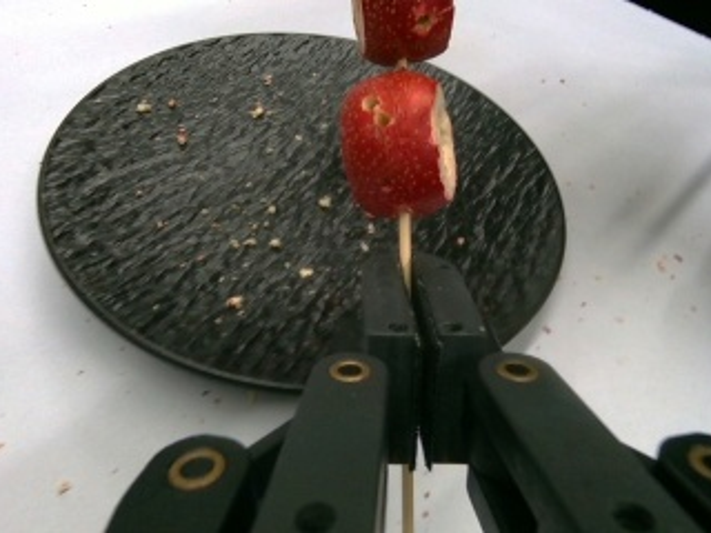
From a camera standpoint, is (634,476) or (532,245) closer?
(634,476)

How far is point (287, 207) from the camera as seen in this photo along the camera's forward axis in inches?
7.79

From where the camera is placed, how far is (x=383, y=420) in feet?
0.202

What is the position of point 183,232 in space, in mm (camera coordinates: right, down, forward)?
(-64, -13, 178)

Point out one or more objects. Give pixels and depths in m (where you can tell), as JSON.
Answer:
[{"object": "thin wooden skewer", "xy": [405, 249]}, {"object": "plate", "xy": [218, 200], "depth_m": 0.193}]

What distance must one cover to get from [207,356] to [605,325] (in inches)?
6.10

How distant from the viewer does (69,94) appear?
0.237 m

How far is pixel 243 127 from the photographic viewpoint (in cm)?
22.4

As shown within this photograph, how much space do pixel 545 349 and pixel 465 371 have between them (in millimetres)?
121

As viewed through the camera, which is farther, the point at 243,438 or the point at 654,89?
the point at 654,89

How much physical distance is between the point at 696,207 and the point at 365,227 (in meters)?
0.187

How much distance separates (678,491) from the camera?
0.055 metres

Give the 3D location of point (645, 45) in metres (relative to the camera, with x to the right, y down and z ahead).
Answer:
(0.230, -0.176, 0.379)

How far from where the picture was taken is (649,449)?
16.4 centimetres

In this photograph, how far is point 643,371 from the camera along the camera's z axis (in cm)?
18.3

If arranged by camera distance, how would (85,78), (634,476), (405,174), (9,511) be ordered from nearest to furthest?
(634,476), (405,174), (9,511), (85,78)

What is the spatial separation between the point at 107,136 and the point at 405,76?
0.155 m

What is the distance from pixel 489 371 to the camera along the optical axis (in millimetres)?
71
